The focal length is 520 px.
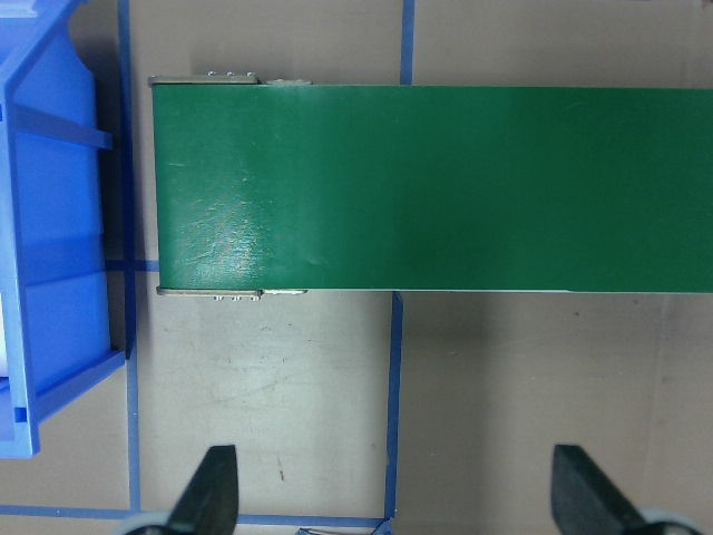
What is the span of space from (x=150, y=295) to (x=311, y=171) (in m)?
0.191

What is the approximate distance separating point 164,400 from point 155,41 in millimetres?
309

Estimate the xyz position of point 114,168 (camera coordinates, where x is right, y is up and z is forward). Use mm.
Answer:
(-211, 83, 439)

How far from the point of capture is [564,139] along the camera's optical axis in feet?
1.225

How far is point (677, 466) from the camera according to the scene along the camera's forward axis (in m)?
0.470

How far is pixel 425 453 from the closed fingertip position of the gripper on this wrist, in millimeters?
330

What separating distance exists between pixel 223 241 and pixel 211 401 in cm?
16.4

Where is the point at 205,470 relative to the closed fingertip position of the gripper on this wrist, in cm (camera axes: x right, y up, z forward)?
(-5.0, 0.8, -3.4)

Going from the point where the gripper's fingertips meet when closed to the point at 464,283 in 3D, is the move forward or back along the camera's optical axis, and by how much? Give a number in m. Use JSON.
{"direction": "forward", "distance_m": 0.227}

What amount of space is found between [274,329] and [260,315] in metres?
0.017

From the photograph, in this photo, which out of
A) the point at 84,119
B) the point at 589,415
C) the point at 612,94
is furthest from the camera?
the point at 589,415

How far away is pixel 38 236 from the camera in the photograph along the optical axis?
347 mm

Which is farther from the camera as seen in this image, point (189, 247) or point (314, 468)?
point (314, 468)

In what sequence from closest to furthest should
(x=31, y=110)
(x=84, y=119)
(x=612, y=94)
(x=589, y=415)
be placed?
(x=31, y=110) < (x=612, y=94) < (x=84, y=119) < (x=589, y=415)

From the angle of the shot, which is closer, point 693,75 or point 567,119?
point 567,119

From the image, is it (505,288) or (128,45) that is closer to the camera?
(505,288)

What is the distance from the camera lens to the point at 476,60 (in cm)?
42.7

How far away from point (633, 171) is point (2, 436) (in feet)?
1.529

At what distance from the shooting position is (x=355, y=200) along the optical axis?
38.1 cm

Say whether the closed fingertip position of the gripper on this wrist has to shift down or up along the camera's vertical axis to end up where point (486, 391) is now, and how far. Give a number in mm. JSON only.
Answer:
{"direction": "down", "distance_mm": 54}

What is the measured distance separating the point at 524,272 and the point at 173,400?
0.323 meters

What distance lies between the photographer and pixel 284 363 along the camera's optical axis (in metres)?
0.459

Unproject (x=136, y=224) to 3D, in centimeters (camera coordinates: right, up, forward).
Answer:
(-19.4, 3.6, 44.4)

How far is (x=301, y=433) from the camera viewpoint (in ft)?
1.530

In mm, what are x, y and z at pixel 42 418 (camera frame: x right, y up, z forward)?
(-209, -100, 337)

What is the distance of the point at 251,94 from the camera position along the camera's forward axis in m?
0.369

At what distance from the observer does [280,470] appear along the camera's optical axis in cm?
47.1
